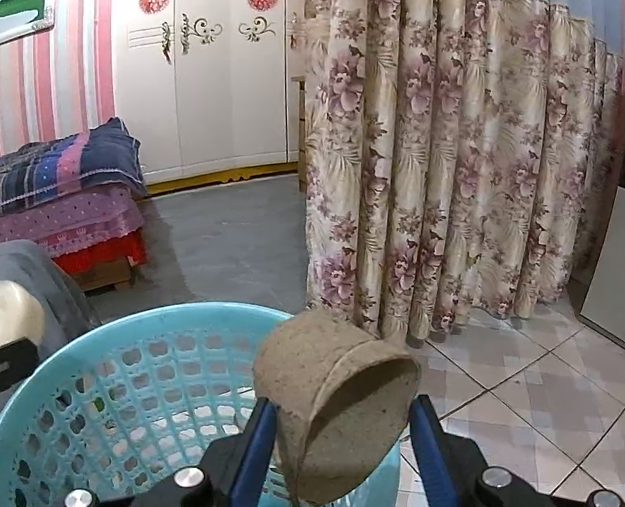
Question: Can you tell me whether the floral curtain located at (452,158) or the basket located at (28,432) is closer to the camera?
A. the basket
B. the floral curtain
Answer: A.

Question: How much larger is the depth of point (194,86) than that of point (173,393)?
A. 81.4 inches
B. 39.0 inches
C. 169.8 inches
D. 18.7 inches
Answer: A.

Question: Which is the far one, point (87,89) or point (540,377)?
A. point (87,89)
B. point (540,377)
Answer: A.

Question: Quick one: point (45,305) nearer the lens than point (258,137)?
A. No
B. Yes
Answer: B.

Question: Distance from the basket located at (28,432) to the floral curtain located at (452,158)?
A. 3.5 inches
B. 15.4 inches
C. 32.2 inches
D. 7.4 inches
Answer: C.

